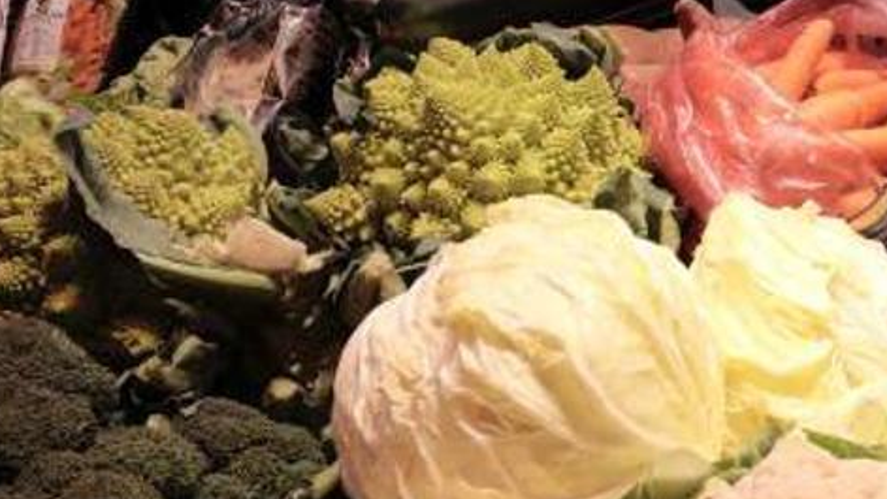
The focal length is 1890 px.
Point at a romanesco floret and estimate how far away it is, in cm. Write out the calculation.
Location: (471, 144)
Edges: (313, 198), (618, 102)
Span in pixels = √((618 − 313)² + (198 − 102)²) = 320 px
True span ≈ 15.9 cm
Distance = focal length × true span ÷ span in pixels = 1890 × 15.9 ÷ 320 = 93.9 cm
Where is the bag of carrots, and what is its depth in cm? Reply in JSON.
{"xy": [833, 102], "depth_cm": 102.5}
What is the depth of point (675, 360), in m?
0.795
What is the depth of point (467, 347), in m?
0.781
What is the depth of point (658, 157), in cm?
100.2
